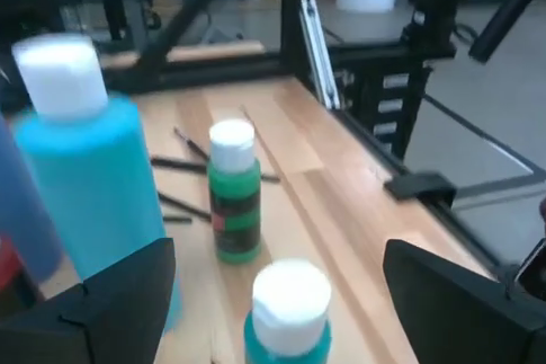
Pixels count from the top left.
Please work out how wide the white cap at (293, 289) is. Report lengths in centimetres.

2.5 cm.

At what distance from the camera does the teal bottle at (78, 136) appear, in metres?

0.135 m.

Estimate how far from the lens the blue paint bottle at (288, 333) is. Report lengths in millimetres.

121 mm.

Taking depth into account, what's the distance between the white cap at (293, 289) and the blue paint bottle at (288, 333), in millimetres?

14 mm.

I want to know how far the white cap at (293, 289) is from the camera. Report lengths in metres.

0.126 m.

